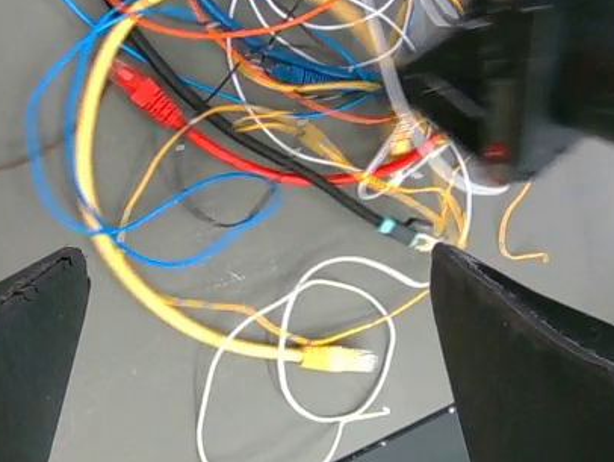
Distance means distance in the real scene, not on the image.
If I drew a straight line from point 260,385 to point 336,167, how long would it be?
12 cm
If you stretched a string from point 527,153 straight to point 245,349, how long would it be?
17 cm
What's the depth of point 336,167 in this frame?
33 cm
